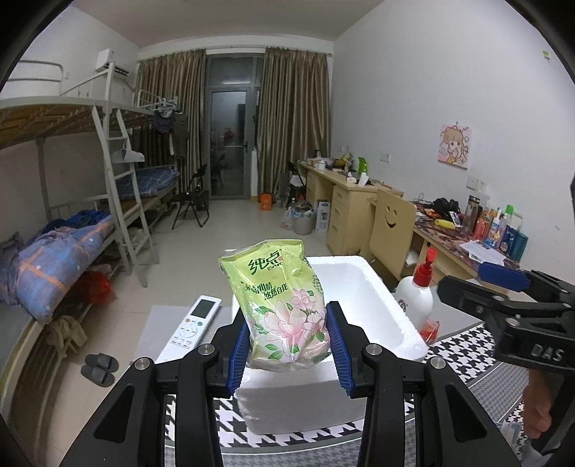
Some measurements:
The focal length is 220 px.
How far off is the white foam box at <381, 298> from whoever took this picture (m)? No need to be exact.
0.23 metres

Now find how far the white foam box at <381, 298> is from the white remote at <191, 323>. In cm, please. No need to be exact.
31 centimetres

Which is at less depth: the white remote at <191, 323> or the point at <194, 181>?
the white remote at <191, 323>

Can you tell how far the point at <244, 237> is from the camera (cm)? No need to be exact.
247 centimetres

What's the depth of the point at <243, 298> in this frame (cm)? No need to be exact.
11 centimetres

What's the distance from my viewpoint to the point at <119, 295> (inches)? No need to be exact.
54 inches

